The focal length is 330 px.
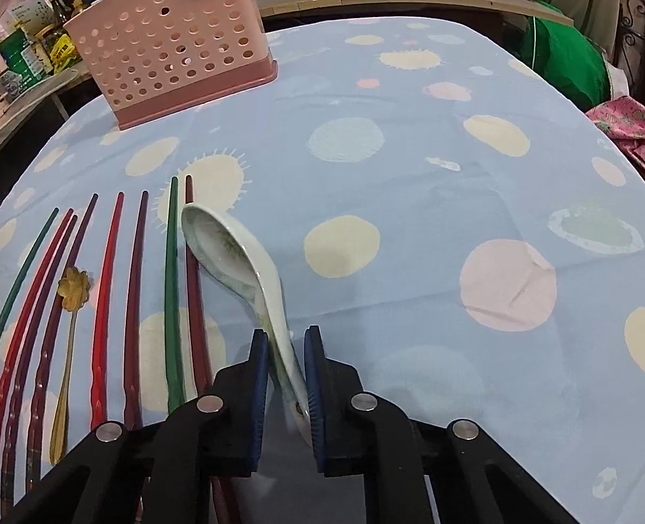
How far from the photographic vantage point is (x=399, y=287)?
136 millimetres

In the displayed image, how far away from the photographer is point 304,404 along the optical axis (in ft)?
0.348

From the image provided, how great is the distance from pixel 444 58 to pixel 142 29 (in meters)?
0.293

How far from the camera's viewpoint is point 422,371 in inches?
4.51

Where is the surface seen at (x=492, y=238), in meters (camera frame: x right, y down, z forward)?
(0.081, -0.011, 0.142)

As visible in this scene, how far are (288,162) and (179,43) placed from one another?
17.8 cm

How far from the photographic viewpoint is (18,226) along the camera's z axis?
229 mm

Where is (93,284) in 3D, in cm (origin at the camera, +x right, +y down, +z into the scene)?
(-13.8, 1.4, 16.6)

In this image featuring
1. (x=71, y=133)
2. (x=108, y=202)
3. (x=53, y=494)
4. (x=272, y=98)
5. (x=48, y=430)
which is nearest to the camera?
(x=53, y=494)

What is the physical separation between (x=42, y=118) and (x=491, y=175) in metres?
0.784

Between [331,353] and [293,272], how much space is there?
42mm

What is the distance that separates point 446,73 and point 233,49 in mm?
195

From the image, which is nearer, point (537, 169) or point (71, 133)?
point (537, 169)

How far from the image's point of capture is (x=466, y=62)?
26.5 centimetres

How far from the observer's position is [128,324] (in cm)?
14.3

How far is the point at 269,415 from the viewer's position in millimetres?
113

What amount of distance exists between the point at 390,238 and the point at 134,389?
0.448 feet

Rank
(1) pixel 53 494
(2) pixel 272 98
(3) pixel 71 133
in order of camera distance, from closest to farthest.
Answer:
(1) pixel 53 494, (2) pixel 272 98, (3) pixel 71 133

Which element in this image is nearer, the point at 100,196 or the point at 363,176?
the point at 363,176

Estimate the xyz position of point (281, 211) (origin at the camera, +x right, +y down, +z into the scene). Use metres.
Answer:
(-0.022, -0.026, 0.172)

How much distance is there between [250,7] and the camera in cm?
22.6

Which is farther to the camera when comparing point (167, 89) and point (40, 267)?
point (167, 89)

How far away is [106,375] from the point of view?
129mm
